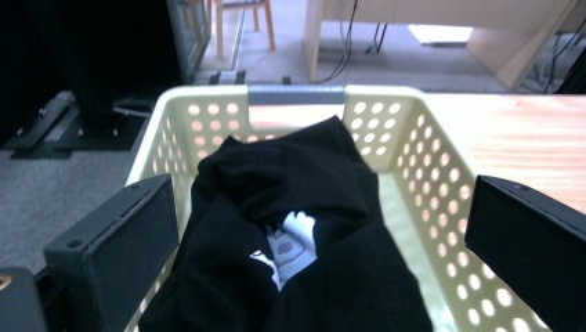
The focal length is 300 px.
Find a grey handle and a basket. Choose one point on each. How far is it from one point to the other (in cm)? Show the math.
Grey handle: pixel (296, 94), depth ≈ 23.7 cm
Basket: pixel (407, 130), depth ≈ 26.0 cm
Offset in the image plane ≈ 9.9 cm
Depth offset = 26.0 − 23.7 = 2.3 cm
Total distance = √(offset in the image plane² + depth offset²) = √(9.9² + 2.3²) = 10.2 cm
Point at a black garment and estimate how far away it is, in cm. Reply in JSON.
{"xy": [304, 228], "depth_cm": 18.3}
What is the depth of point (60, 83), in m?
1.136
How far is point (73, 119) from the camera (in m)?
1.283
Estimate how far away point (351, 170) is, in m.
0.227
